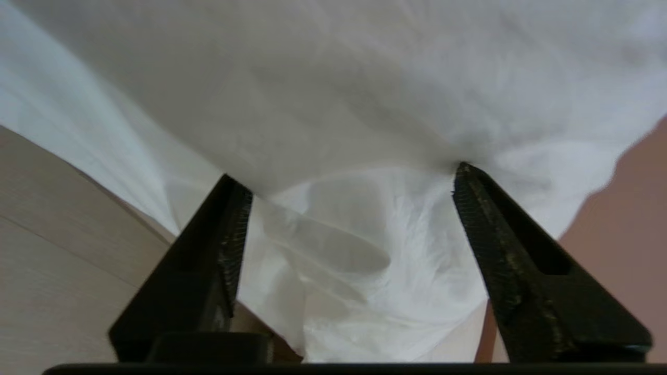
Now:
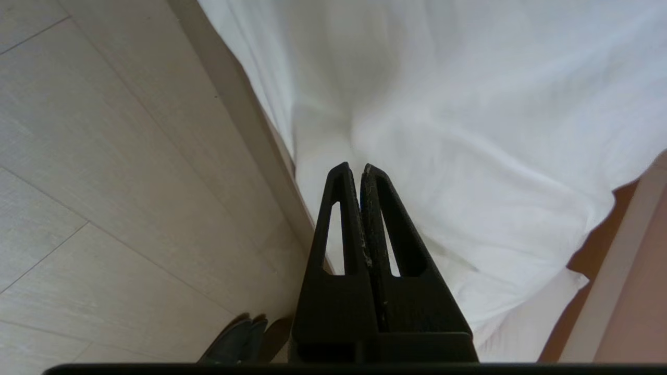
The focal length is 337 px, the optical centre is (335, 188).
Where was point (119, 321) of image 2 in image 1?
out of view
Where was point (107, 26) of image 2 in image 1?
out of view
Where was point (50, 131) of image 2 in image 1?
out of view
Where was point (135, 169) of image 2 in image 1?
out of view
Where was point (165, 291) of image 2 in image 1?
out of view
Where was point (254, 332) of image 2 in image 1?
out of view
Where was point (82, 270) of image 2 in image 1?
out of view
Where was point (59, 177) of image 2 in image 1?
out of view
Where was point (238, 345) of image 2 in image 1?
out of view
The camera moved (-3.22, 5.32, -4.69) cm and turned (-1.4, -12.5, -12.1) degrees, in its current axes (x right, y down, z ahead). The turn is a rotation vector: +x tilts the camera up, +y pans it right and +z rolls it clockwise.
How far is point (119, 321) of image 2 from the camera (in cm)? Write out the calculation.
Same point in image 1: out of view, so can't triangulate
Depth ≈ 78.3 cm
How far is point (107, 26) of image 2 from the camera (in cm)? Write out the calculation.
Same point in image 1: out of view, so can't triangulate
Depth ≈ 48.6 cm
